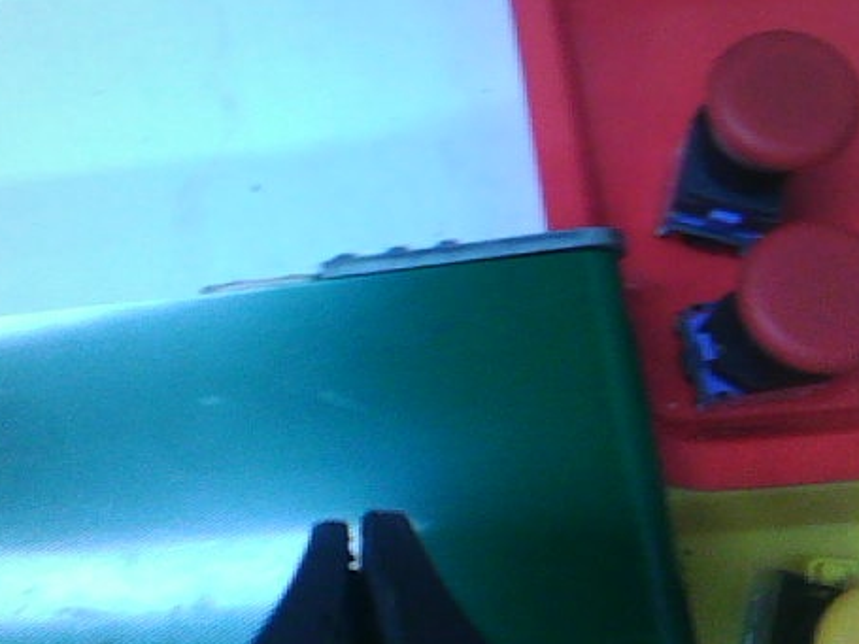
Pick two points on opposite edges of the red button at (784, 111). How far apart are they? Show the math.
Physical span ≈ 3.7 cm
Endpoints: (784, 31), (784, 170)
Span in the image = 170 - 31 = 139 px
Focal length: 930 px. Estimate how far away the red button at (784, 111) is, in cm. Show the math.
Distance from the camera = focal length · physical span / span in the image = 930 · 3.7 / 139 = 24.8 cm
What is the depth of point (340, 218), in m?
0.325
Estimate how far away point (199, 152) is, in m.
0.336
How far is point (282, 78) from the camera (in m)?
0.340
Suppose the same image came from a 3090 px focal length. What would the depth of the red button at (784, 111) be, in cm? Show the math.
Distance from the camera = focal length · physical span / span in the image = 3090 · 3.7 / 139 = 82.3 cm
